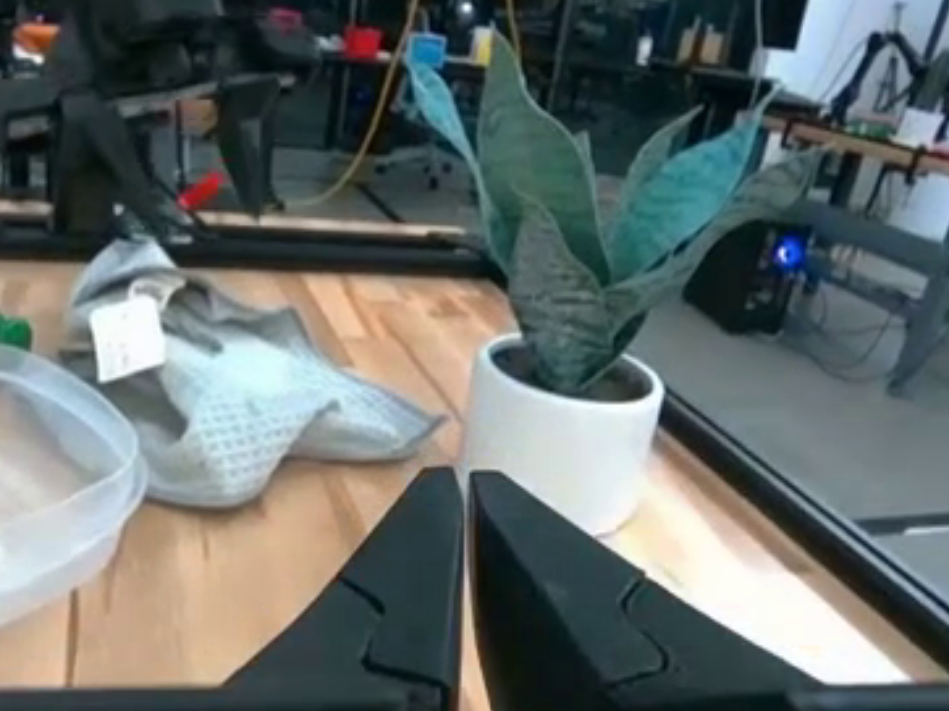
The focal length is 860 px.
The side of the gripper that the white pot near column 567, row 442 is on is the right.
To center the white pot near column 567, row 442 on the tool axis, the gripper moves 3 in to the right and 5 in down.
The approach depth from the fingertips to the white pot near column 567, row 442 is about 11 in.
